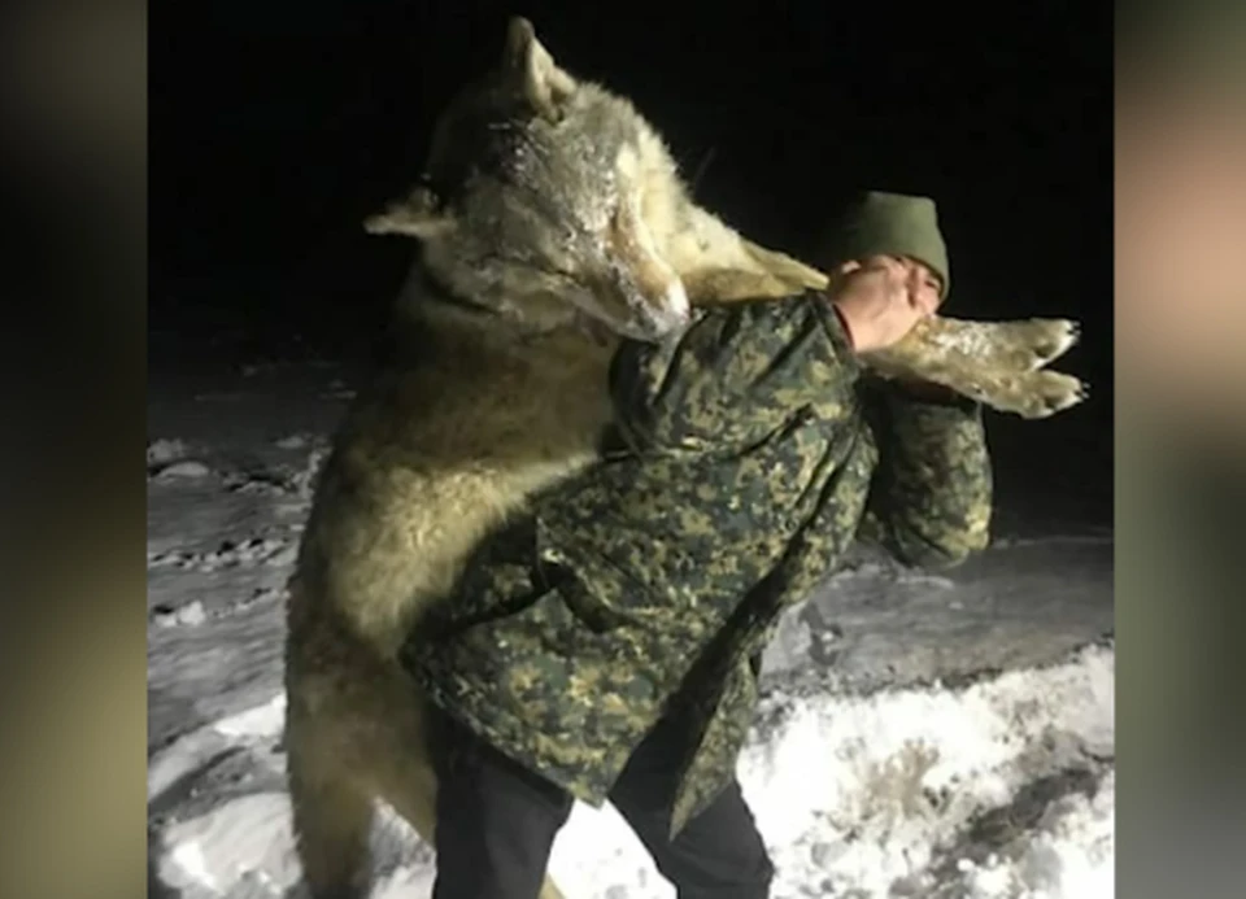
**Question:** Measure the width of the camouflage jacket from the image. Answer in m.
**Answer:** 0.49 m

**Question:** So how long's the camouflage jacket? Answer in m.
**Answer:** 0.87 m

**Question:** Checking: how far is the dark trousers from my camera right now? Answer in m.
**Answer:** 3.60 m

